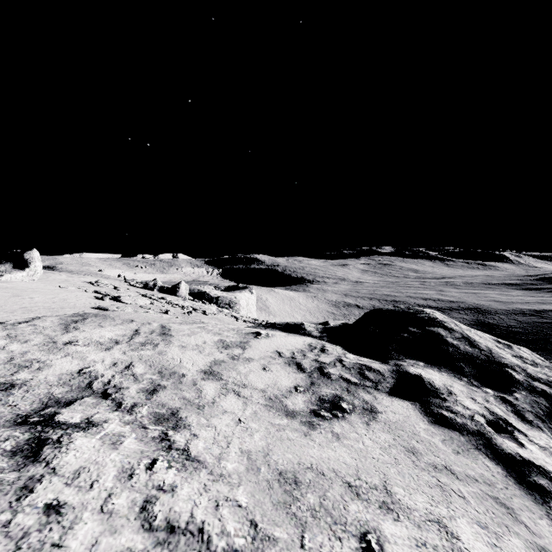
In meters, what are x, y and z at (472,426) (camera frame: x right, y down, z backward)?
(4.17, 3.20, -5.86)

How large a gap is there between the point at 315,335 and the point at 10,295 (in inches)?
602

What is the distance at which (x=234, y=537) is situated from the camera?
289 cm

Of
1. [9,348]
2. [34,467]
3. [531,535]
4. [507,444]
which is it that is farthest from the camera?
[9,348]

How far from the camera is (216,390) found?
5926 millimetres

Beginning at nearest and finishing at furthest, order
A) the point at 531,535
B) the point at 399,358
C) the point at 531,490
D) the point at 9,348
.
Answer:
the point at 531,535, the point at 531,490, the point at 9,348, the point at 399,358

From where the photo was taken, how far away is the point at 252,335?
9.86 metres

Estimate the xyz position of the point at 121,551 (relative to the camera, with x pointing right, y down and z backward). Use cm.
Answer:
(-143, 255, -255)

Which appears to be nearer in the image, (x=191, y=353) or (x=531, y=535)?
(x=531, y=535)

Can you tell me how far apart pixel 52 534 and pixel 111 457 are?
0.98 meters

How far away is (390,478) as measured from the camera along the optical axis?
422 centimetres

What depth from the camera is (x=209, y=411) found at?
5102 mm

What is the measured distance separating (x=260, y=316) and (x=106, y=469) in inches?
2742

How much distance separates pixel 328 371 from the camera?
7434 mm

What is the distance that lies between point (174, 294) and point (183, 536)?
3970 centimetres

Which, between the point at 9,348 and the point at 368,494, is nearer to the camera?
the point at 368,494

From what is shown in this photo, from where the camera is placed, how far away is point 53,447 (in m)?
3.49

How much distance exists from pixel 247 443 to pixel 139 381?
281 cm

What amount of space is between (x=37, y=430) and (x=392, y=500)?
197 inches

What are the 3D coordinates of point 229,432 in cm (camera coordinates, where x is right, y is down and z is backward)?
(-77, 261, -461)

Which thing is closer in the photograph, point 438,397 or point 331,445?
point 331,445

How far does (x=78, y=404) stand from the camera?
4738mm

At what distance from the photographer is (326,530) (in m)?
3.21
